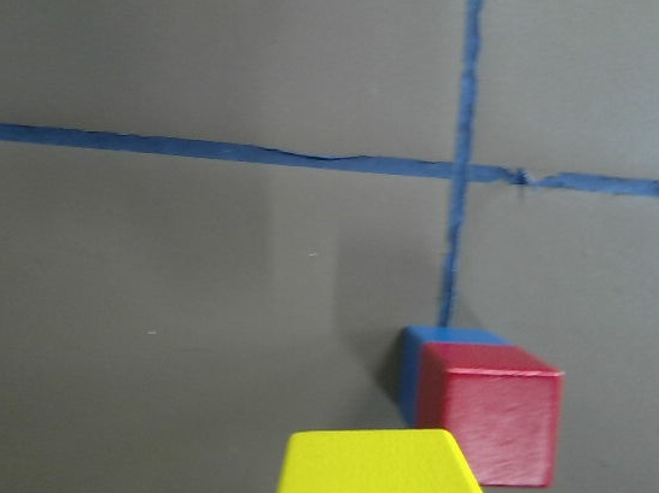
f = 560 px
Q: What's the range from the camera to the surface at (223,197), in centimeters?
A: 31.7
Q: What is the distance between the camera and the surface at (227,265), in centimeters?
A: 31.8
Q: Work out how far the surface at (165,418) is from the camera's viewpoint. (Unit: centimeters)
A: 31.9
Q: Could you estimate how far the surface at (433,242) is from the camera, in centimeters?
A: 32.3
Q: How far does the camera sit from the surface at (441,295), in centimeters?
A: 32.4
Q: For the surface at (276,98) and the surface at (507,414), whose distance to the camera is larger?
A: surface at (276,98)
